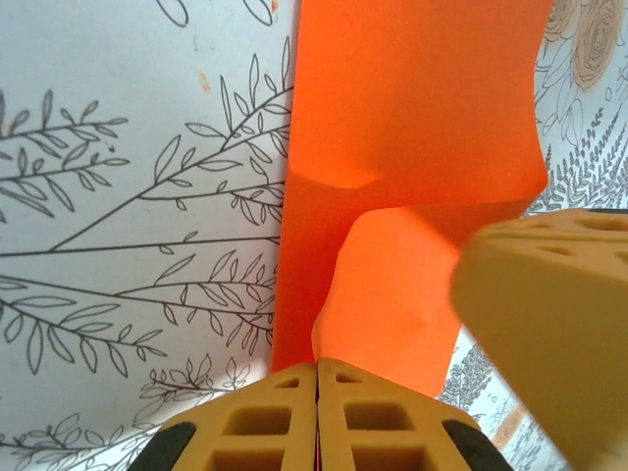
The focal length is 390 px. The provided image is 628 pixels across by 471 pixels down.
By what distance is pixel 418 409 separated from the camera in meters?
0.067

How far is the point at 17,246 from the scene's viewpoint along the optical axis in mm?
61

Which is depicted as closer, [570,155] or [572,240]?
[572,240]

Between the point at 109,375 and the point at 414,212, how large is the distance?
0.088m

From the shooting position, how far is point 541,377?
0.063 meters

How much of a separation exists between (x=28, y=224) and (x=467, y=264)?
77mm

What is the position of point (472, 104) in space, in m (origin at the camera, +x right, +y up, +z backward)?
(0.048, 0.039, -0.114)

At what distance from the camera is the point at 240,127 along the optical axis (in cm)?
7.6

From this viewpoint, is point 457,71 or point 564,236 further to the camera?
point 457,71

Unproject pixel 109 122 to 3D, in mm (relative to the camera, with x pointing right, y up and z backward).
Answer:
(-33, 19, -63)

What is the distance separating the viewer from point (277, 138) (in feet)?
0.269

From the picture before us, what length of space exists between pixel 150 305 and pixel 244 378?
3.5 centimetres

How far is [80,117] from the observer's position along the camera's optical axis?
60 mm

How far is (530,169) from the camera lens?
14.7 centimetres

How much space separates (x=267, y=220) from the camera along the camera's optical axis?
87 millimetres

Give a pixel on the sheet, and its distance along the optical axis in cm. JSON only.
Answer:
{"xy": [422, 118], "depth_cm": 10.4}

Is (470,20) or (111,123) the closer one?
(111,123)

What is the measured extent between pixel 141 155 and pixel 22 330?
0.118 ft
